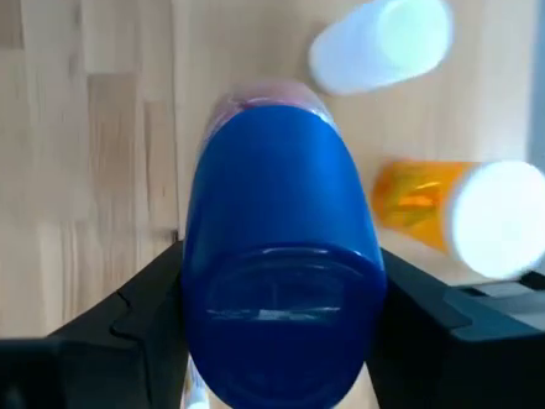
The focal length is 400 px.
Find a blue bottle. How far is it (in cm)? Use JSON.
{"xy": [281, 255], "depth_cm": 7.1}
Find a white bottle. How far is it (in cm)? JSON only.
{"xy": [378, 41], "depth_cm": 14.2}
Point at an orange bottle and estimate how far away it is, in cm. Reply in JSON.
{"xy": [466, 218], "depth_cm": 14.6}
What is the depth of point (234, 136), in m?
0.097
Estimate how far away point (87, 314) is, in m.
0.065
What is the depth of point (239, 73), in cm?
19.1
